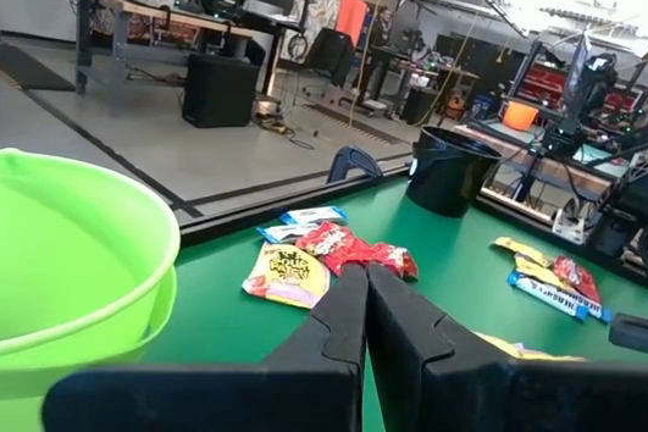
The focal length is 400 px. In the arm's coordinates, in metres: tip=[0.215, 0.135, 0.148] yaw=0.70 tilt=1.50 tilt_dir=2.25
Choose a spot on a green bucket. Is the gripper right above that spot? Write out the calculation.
Green bucket: pixel (38, 273)
Where the gripper would land: below the image
Gap right in the image ≈ -0.165 m
Gap up in the image ≈ 0.108 m
Image right, in the arm's axes = (cos(yaw), sin(yaw)) = (cos(0.70), sin(0.70)) = (0.765, 0.644)
Image up, in the arm's axes = (-sin(yaw), cos(yaw)) = (-0.644, 0.765)
Move = gap right × image right + gap up × image up = -0.165 × (0.765, 0.644) + 0.108 × (-0.644, 0.765) = (-0.196, -0.024) m
Goal = tip + move = (0.215, 0.135) + (-0.196, -0.024) = (0.019, 0.111) m
Length of the move = √((-0.196)² + (-0.024)²) = 0.197 m
Lined up (within 0.02 m)? 0.197 ≥ 0.02, so no
